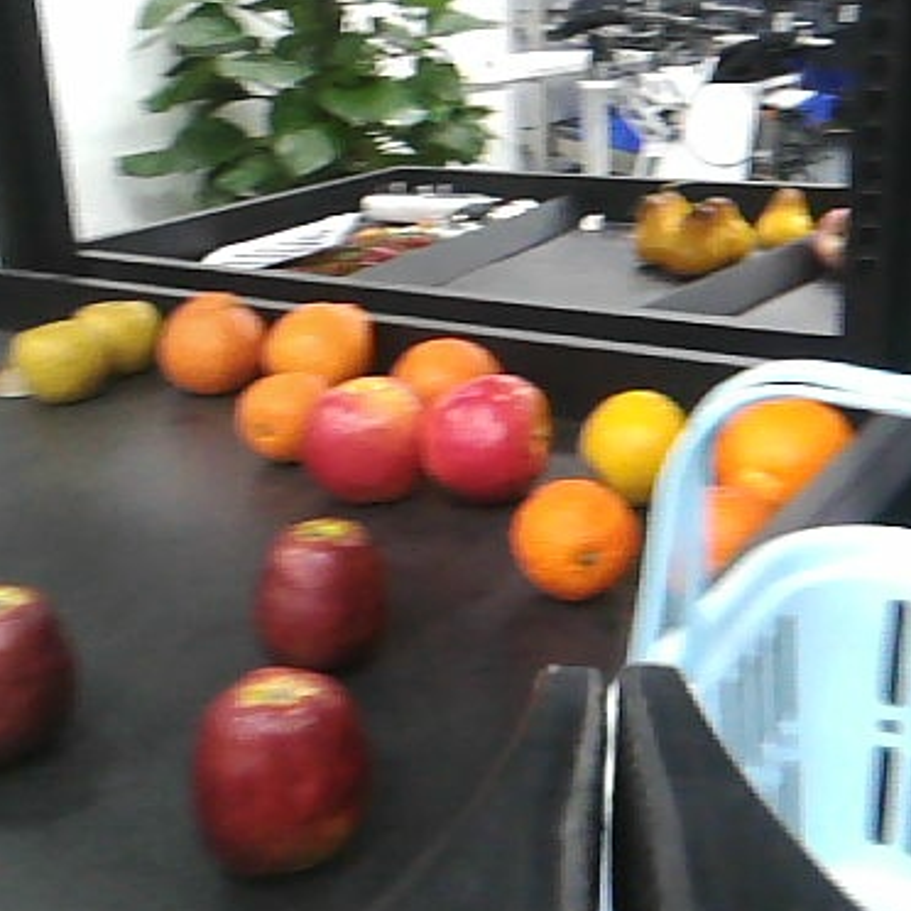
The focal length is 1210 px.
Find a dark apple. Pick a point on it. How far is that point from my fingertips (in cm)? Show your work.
Where the fingertips would meet: pixel (603, 757), depth ≈ 12.0 cm
Dark apple: pixel (282, 767), depth ≈ 48.6 cm
Ahead = object depth - fingertip depth = 48.6 - 12.0 = 36.6 cm
Right of the fingertips ≈ -12.7 cm
Down from the fingertips ≈ 9.5 cm
Distance = √(ahead² + right² + down²) = √(36.6² + (-12.7)² + 9.5²) = 39.9 cm
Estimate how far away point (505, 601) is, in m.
0.74
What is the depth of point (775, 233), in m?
1.58
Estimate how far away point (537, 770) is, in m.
0.09
